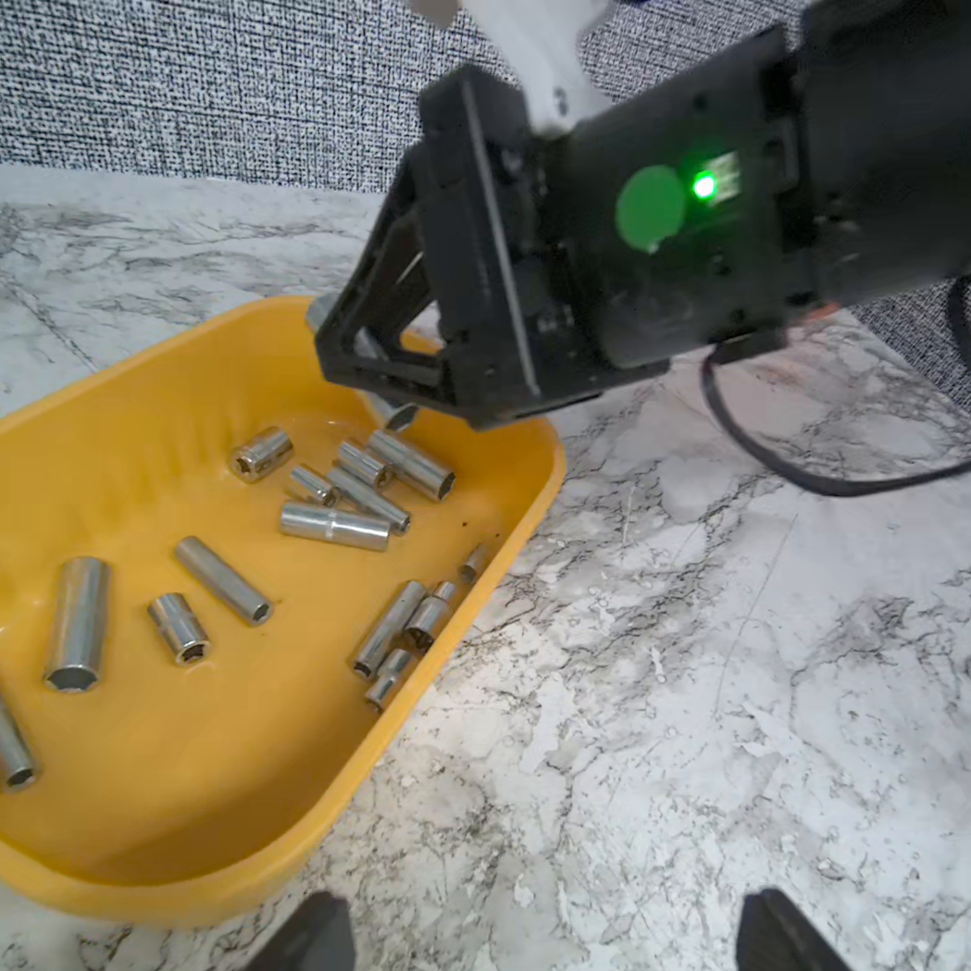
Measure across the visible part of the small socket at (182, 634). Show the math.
Physical size ≈ 2.7 cm
Opposite edges: (161, 595), (198, 662)
Size in pixels = sqrt((198 - 161)^2 + (662 - 595)^2) = 77 px
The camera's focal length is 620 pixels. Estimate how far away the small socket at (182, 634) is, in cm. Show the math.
Distance = focal length * physical size / size in pixels = 620 * 2.7 / 77 = 21.7 cm
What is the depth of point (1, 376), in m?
0.286
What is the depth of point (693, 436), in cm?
41.9
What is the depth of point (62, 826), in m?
0.187
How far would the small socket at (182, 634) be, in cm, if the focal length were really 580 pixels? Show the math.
Distance = focal length * physical size / size in pixels = 580 * 2.7 / 77 = 20.3 cm
